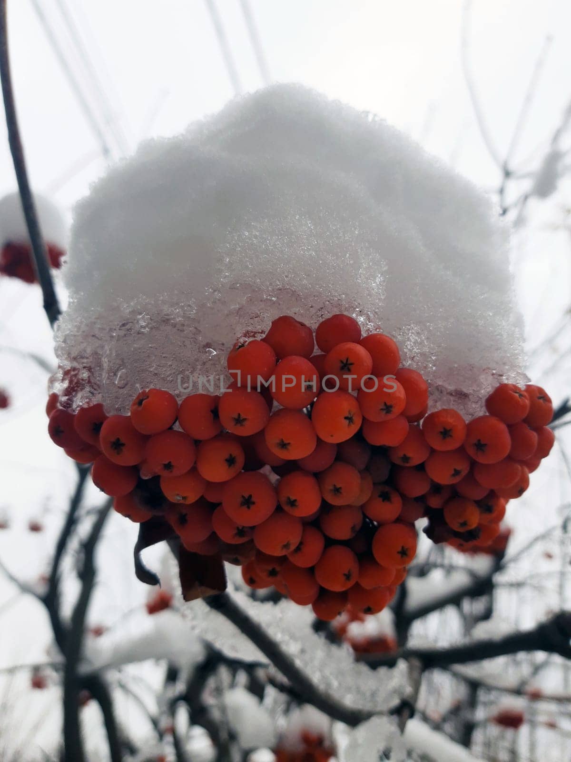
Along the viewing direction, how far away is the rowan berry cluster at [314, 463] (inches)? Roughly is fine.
4 inches.

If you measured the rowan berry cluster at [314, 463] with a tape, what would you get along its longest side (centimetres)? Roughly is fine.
9 centimetres end to end.

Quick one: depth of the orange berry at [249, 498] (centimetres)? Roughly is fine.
The camera is 10 centimetres from the orange berry at [249, 498].

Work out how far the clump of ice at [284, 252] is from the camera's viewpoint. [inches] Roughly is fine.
Roughly 4 inches.

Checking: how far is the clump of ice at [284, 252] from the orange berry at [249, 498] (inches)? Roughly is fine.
Around 2 inches.

